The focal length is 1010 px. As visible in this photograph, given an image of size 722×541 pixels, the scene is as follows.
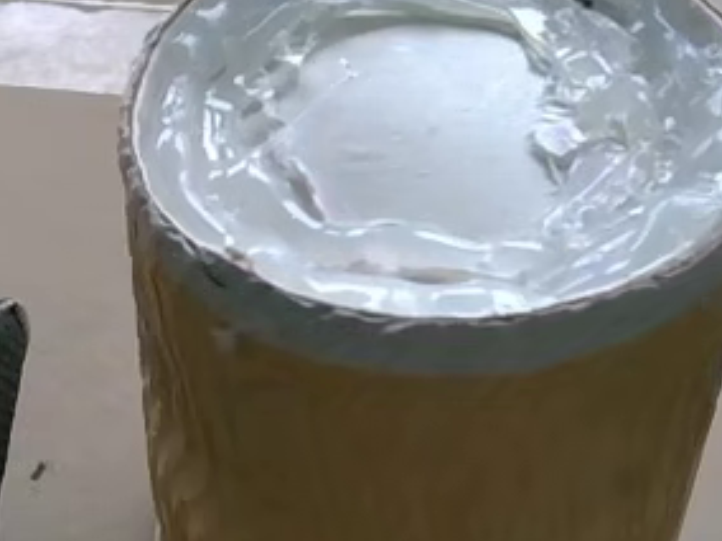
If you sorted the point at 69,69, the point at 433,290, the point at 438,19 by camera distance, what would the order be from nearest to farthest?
the point at 433,290 → the point at 438,19 → the point at 69,69

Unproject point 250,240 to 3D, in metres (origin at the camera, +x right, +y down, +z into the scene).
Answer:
(-0.008, -0.002, 0.074)

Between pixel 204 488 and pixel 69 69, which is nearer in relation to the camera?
pixel 204 488

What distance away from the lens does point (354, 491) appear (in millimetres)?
81

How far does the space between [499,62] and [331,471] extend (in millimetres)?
38

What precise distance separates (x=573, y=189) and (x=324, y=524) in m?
0.03

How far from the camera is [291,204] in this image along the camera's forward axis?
0.253 feet

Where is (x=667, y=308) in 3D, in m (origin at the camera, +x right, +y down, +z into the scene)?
(0.022, 0.003, 0.075)

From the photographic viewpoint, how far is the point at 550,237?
75 millimetres

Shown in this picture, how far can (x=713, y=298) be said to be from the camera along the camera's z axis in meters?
0.08

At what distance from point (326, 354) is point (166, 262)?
0.58 inches

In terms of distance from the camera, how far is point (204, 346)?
0.08 meters

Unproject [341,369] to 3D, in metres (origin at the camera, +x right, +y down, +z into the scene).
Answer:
(-0.001, 0.007, 0.072)

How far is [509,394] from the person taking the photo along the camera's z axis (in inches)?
2.91

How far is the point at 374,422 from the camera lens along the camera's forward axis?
7.5cm

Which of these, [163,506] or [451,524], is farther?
[163,506]

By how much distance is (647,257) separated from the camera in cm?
7.3

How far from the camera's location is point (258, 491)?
8.5 cm

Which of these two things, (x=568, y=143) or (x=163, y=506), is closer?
(x=568, y=143)

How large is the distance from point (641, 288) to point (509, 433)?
1.5 cm

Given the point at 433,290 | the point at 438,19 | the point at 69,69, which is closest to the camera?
the point at 433,290
